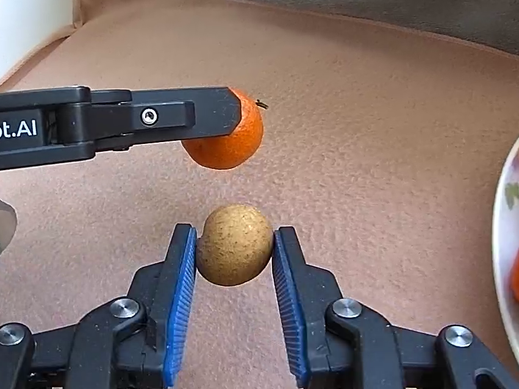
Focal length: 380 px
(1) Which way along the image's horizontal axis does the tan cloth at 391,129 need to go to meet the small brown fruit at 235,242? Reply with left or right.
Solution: left
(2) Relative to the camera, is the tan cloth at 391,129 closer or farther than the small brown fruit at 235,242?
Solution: farther
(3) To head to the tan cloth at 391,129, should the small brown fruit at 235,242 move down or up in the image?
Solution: up
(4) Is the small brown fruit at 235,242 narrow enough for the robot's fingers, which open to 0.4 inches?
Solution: No.
